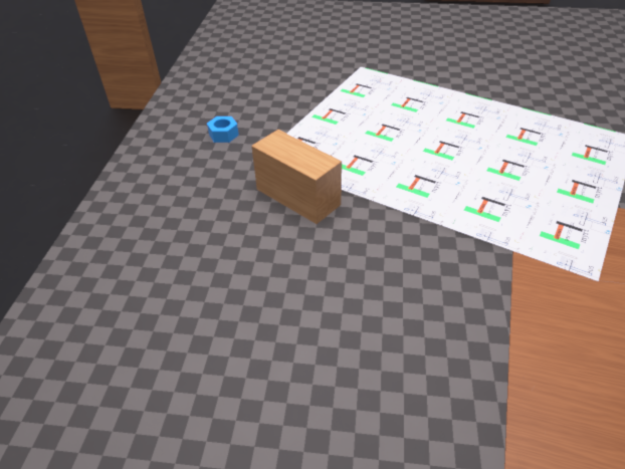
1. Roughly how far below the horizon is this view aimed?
44°
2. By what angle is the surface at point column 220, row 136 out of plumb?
2°
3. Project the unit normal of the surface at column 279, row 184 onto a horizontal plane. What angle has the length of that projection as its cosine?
0°
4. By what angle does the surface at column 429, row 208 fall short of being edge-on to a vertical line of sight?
90°
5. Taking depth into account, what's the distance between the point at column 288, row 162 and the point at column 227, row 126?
140 millimetres
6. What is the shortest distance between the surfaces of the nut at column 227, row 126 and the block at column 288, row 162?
72 millimetres
